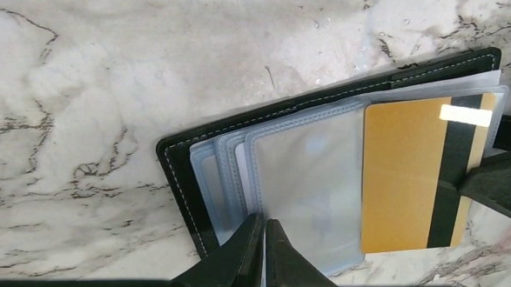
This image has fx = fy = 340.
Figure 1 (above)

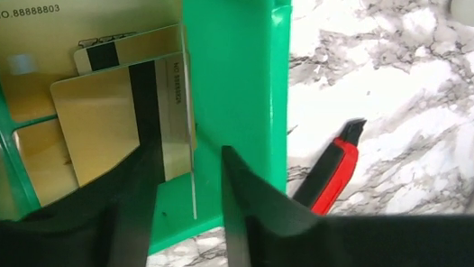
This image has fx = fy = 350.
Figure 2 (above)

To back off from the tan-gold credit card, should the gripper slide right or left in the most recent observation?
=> right
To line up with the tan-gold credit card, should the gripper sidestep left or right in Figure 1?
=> right
